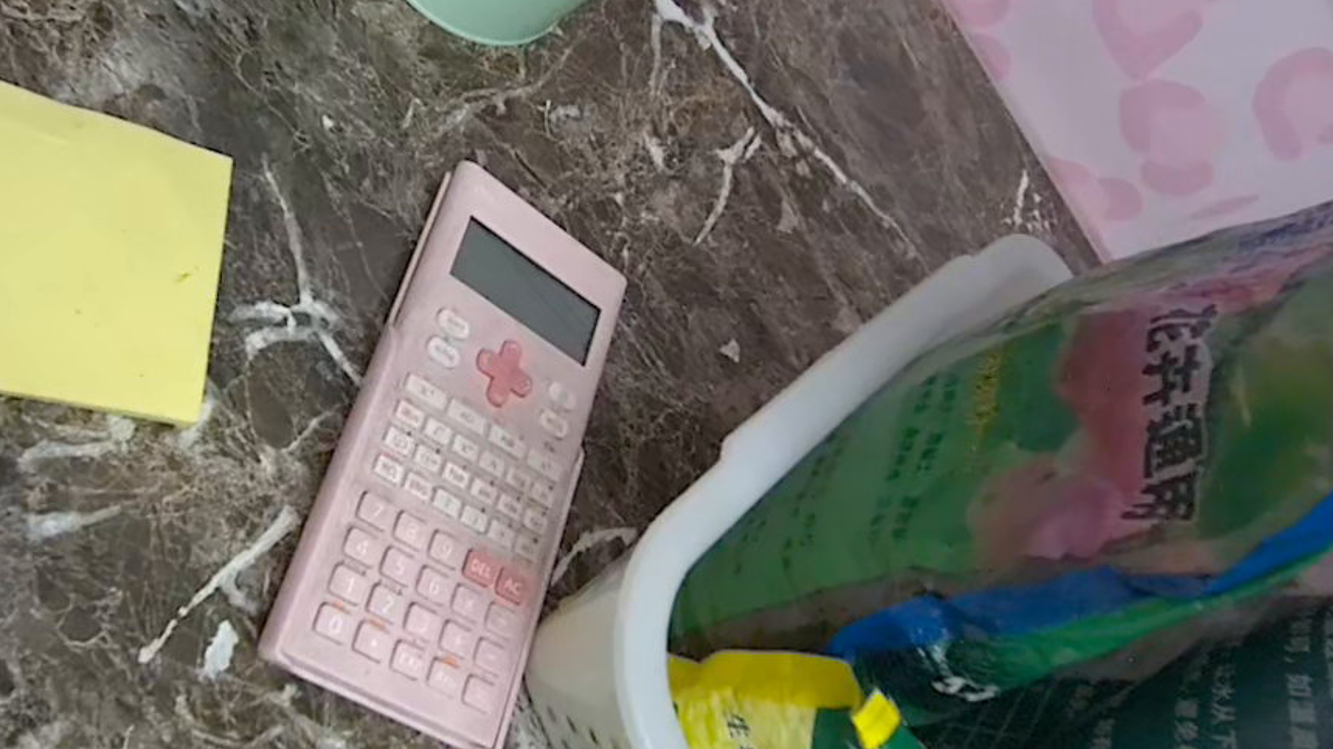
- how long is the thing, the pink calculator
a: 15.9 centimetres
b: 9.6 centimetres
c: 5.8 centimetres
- a
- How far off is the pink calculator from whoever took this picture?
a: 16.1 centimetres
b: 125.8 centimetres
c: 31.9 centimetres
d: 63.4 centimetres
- c
